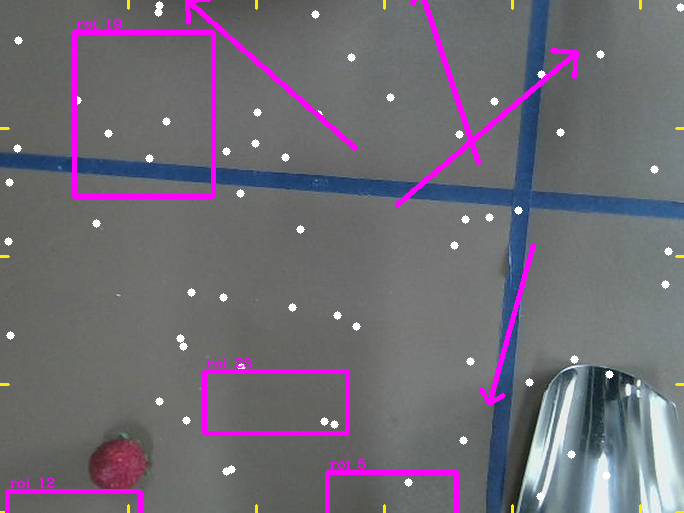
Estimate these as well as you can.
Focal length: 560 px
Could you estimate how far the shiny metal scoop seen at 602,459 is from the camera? 306 millimetres
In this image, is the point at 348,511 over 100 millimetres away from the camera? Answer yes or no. yes
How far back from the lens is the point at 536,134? 324 millimetres
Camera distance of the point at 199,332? 347 millimetres
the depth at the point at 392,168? 334 millimetres
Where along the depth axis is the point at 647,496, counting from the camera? 301 millimetres
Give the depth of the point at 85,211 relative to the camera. 356 millimetres
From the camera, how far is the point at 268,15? 343 millimetres
